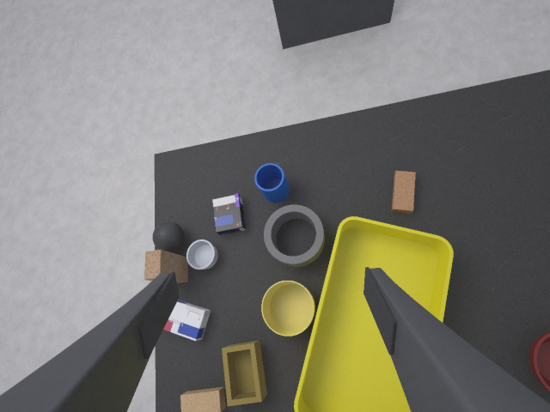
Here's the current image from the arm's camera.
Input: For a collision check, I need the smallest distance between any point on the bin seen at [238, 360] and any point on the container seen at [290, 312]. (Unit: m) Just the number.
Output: 0.036
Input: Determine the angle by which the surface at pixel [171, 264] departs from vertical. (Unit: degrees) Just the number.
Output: 0
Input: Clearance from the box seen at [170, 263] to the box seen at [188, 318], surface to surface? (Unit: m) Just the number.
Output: 0.026
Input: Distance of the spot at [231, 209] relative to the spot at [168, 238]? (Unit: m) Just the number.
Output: 0.122
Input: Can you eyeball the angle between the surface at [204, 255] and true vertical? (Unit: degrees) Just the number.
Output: 90
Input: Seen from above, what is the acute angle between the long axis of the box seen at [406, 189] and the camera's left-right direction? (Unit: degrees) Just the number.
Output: 80
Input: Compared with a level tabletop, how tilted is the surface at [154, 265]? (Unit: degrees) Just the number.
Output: 0
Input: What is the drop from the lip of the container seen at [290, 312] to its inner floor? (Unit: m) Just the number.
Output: 0.052
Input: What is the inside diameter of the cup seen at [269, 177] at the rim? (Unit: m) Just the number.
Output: 0.045
